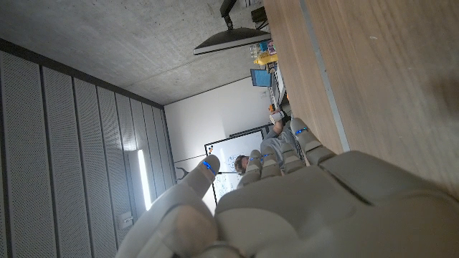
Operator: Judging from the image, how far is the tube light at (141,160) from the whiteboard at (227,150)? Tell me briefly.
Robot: It's about 98.9cm.
